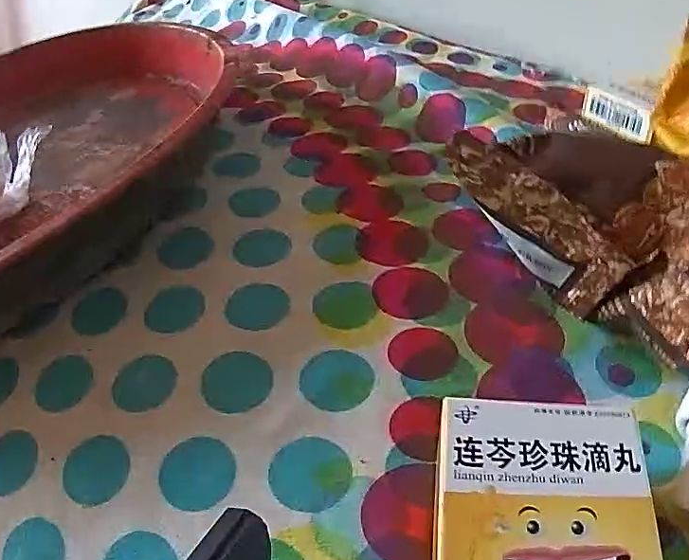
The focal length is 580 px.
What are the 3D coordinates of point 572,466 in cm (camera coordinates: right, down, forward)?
(5.1, 4.3, 12.0)

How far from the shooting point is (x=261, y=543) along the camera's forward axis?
107 millimetres

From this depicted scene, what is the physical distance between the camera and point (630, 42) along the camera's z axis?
339mm

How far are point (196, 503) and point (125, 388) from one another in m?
0.053

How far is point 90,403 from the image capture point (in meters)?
0.183

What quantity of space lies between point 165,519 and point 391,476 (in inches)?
2.65

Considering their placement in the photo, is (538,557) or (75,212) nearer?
(538,557)

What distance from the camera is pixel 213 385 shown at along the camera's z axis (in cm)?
18.7

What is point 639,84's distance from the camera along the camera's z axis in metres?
0.297

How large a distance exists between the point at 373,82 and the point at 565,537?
292 mm

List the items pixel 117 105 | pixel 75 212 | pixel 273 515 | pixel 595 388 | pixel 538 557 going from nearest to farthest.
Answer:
pixel 538 557 < pixel 273 515 < pixel 595 388 < pixel 75 212 < pixel 117 105

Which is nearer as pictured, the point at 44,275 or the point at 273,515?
the point at 273,515

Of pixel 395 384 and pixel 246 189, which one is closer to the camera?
pixel 395 384

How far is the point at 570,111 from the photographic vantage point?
1.098 feet

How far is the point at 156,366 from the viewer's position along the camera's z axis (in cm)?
19.4

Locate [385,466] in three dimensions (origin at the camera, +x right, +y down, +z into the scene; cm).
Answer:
(1.0, 5.3, 16.0)

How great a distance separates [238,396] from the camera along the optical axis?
183mm

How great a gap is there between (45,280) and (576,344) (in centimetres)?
20.1

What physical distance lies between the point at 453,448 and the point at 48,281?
168 millimetres

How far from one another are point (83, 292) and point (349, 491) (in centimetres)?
14.1

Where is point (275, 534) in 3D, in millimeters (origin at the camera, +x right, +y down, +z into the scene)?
(-21, 67, 146)

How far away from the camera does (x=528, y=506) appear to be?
0.115m

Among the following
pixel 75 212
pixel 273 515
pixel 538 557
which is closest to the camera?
pixel 538 557
